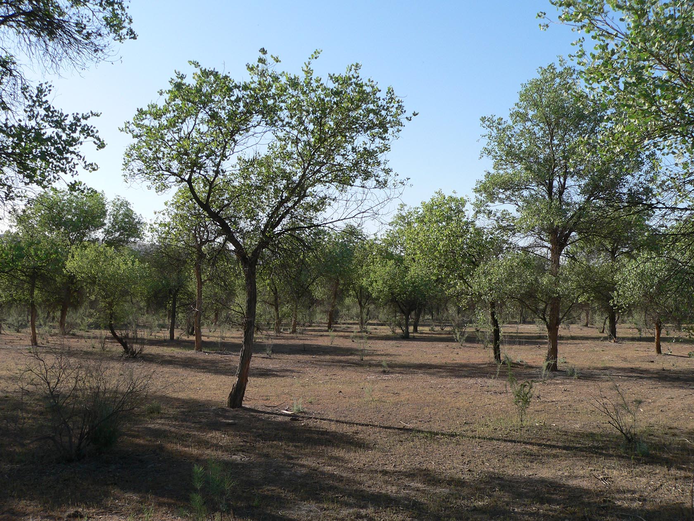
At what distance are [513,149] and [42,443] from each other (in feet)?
53.1

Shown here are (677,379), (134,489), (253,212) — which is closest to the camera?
(134,489)

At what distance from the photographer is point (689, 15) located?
561 cm

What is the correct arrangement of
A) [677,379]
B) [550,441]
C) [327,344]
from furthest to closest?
1. [327,344]
2. [677,379]
3. [550,441]

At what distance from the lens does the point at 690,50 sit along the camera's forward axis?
5.80 metres

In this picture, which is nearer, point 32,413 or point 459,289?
point 32,413

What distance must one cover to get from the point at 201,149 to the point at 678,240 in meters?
9.13

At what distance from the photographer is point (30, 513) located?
4.82 m

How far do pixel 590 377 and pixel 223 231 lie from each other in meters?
13.6

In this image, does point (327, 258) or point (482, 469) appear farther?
point (327, 258)

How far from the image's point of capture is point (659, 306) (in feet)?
33.3

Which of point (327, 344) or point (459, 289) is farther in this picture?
point (327, 344)

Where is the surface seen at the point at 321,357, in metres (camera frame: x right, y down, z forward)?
(-1.26, 4.82, 22.78)

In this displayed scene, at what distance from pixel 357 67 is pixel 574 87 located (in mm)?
4320

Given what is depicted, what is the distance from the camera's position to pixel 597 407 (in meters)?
10.9

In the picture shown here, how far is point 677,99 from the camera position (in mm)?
6059

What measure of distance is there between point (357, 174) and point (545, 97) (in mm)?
9441

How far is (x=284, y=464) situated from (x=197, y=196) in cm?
591

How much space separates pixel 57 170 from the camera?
8.51 metres

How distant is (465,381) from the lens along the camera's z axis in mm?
15719

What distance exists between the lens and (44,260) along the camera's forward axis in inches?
394

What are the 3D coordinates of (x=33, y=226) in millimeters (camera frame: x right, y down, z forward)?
(-7926, -851, 11625)

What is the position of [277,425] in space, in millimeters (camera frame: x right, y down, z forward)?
(-1398, 3315, 9242)
